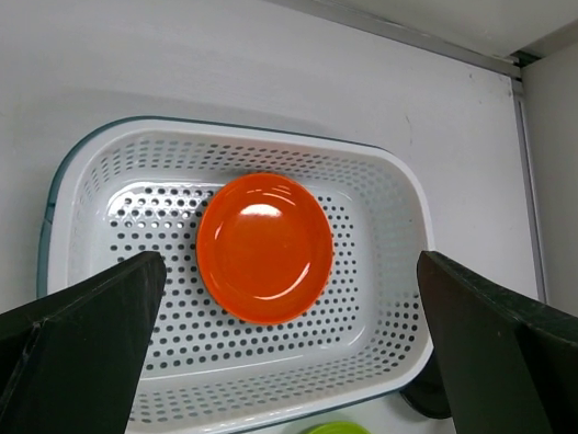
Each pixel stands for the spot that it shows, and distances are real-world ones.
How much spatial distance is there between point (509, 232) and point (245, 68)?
0.483 metres

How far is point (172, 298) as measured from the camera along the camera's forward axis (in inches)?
15.92

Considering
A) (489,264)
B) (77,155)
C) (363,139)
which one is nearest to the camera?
(77,155)

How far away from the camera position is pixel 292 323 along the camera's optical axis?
0.459 m

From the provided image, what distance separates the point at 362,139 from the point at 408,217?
131 mm

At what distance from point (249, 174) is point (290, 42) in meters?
0.194

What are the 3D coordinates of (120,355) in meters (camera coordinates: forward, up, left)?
(0.119, -0.038, 0.046)

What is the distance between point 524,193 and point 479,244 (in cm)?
15.7

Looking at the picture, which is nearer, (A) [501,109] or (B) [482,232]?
(B) [482,232]

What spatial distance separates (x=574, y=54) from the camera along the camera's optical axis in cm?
70.1

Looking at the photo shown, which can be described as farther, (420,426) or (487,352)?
(420,426)

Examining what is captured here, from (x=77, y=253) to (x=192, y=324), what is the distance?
0.128 m

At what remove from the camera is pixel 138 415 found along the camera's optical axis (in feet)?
1.064

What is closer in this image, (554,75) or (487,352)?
(487,352)

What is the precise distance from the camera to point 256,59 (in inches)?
19.20

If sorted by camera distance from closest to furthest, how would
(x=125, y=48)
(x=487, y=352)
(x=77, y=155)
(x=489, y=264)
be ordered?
(x=487, y=352)
(x=77, y=155)
(x=125, y=48)
(x=489, y=264)

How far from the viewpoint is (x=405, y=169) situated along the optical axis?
0.453 meters

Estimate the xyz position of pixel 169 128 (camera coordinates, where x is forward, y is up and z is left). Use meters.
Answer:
(0.340, 0.069, 0.094)

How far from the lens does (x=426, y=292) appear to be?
5.60 inches

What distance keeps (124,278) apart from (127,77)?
0.349m

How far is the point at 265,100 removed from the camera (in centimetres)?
48.7

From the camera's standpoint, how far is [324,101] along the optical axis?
1.726 feet

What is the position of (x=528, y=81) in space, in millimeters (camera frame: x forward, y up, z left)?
(772, 252, -444)
